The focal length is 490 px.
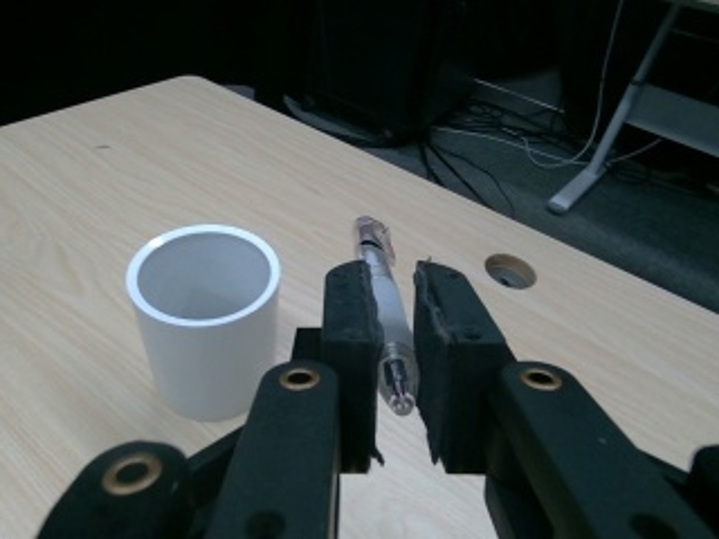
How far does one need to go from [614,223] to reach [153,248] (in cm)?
183.8

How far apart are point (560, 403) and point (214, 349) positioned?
0.746ft

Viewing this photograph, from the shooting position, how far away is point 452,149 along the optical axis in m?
2.063

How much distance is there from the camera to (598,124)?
204.5 centimetres

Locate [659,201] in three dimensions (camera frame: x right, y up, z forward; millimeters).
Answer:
(1198, 274, 1969)

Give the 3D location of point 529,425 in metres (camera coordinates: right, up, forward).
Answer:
(0.021, -0.019, 0.061)

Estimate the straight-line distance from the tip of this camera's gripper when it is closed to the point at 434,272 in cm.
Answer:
1.6

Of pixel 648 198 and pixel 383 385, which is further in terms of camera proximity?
pixel 648 198

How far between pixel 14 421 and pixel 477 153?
198.8 centimetres

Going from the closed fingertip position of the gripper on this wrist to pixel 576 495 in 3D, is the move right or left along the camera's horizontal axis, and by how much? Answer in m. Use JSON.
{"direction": "right", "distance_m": 0.016}

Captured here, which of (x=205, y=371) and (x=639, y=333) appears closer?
(x=205, y=371)

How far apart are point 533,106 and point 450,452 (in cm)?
248.7

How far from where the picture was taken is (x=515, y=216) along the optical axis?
68.45 inches

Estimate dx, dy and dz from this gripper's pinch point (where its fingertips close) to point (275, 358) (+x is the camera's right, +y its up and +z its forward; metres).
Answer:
(-0.063, -0.053, 0.215)

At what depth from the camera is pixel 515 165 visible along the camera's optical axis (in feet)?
6.642

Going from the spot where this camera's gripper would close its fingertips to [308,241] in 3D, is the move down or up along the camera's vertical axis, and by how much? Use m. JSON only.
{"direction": "up", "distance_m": 0.033}

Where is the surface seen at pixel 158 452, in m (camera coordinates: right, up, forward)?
(-0.024, -0.022, 0.058)

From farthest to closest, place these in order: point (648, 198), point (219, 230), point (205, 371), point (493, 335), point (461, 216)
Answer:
point (648, 198) → point (461, 216) → point (219, 230) → point (205, 371) → point (493, 335)

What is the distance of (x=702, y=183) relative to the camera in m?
2.059

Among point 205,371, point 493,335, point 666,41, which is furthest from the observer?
point 666,41

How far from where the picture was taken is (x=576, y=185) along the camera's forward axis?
6.132ft

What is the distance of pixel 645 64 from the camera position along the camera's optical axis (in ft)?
5.546

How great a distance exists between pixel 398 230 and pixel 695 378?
28.2 centimetres

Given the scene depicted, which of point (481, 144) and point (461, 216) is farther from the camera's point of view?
point (481, 144)

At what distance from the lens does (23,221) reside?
0.431m

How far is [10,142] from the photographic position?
521 millimetres

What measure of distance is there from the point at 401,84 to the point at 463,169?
1.365ft
